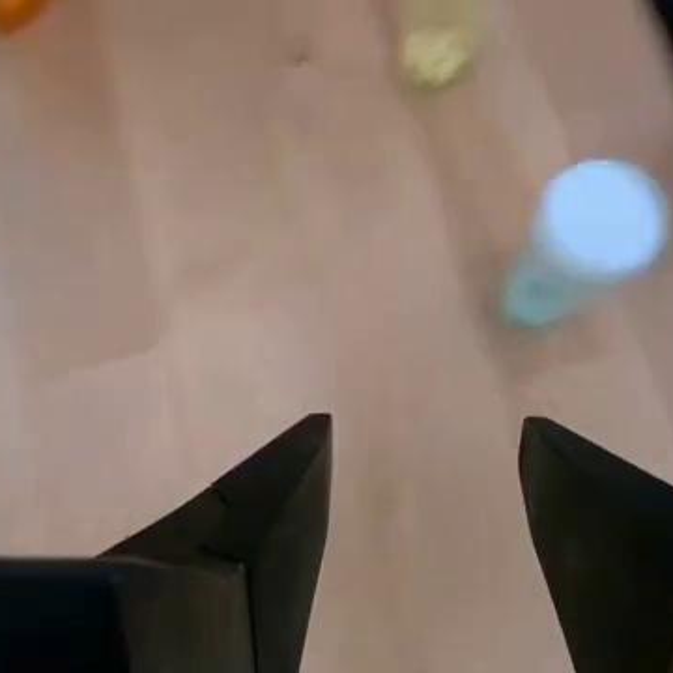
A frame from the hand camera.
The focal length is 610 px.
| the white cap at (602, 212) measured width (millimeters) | 27 |
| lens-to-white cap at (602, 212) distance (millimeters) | 132 |
